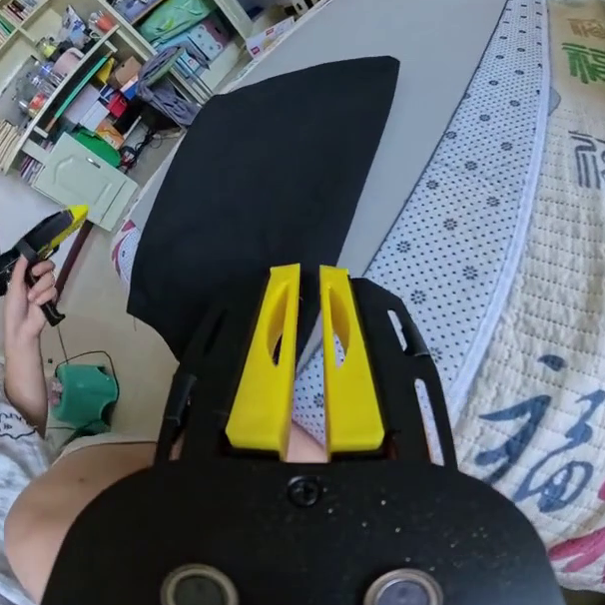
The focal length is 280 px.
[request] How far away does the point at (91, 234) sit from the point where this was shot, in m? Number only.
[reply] 2.189
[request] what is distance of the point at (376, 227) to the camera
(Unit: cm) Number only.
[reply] 23.7
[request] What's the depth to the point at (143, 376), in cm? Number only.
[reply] 127.4
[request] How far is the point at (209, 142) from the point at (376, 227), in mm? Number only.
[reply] 315
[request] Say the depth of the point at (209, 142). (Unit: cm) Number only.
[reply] 38.3
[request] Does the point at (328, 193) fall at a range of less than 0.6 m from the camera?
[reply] yes
